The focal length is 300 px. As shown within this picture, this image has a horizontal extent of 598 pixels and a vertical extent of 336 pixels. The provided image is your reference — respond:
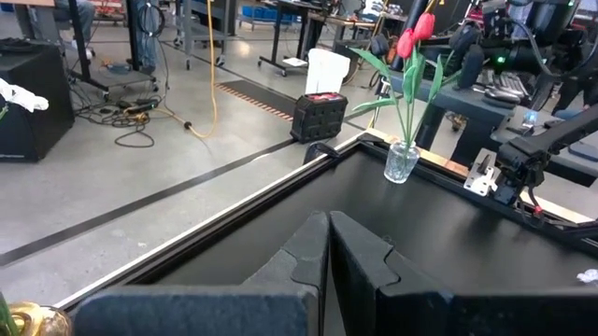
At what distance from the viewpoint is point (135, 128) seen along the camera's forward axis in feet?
7.776

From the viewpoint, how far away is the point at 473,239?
57.9cm

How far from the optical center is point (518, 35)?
492 millimetres

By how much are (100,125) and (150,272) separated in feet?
7.889

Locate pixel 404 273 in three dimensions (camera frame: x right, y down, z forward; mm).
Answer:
(21, 21, 62)

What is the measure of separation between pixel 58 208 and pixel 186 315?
1960 millimetres

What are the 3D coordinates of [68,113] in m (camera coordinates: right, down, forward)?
(-1.690, -0.417, 2.171)

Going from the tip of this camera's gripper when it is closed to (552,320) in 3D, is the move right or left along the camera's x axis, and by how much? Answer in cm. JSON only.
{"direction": "right", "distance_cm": 2.0}

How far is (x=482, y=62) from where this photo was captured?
486 mm

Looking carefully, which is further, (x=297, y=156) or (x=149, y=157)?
(x=297, y=156)

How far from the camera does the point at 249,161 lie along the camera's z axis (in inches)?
88.22

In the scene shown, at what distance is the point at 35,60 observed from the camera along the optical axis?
5.684 ft

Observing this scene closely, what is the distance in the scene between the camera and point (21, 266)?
1.246 metres

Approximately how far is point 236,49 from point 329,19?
166.5cm

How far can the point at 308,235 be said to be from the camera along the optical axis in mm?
83

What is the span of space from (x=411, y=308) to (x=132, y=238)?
1.684 meters

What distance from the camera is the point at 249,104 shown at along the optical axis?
3187mm

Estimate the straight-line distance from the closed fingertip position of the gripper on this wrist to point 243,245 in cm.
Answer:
38.6

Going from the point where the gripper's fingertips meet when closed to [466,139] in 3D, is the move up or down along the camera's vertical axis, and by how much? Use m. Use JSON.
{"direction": "up", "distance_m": 0.125}

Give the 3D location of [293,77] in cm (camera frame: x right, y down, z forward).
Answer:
(-10.9, -128.4, 418.1)

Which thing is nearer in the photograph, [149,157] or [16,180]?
[16,180]

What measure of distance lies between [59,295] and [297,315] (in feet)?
5.099

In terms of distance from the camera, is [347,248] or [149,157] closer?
[347,248]

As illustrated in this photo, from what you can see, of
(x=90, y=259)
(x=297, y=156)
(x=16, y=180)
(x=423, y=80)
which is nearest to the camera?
(x=423, y=80)

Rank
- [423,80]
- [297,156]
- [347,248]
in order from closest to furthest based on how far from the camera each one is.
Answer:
1. [347,248]
2. [423,80]
3. [297,156]

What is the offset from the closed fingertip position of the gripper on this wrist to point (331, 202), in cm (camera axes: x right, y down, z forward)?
(4.9, 4.3, 49.7)

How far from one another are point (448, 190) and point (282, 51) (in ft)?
15.292
